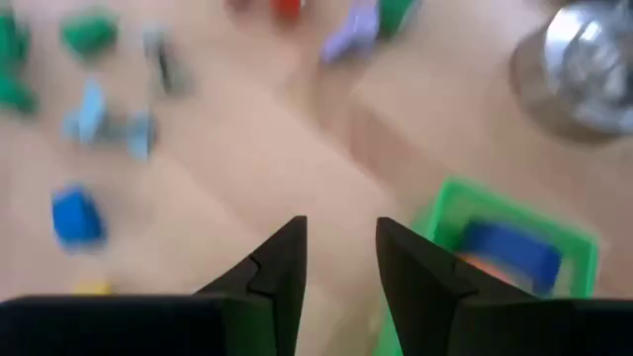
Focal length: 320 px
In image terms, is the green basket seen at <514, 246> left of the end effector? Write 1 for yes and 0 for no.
0

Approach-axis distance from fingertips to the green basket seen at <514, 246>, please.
7.6 cm.

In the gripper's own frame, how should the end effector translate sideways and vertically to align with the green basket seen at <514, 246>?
Right by 11.4 cm / down by 5.4 cm.

